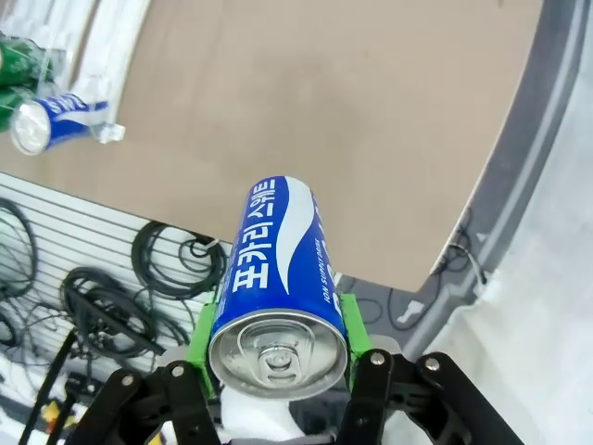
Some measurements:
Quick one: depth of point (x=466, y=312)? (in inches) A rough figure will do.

roughly 65 inches

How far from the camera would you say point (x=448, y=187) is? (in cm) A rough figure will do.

roughly 44 centimeters

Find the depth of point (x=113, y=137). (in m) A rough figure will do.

roughly 0.36 meters

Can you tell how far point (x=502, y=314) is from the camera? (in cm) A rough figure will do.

roughly 138 centimeters

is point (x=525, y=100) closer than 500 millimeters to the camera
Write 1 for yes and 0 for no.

0

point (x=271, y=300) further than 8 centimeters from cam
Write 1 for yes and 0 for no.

1

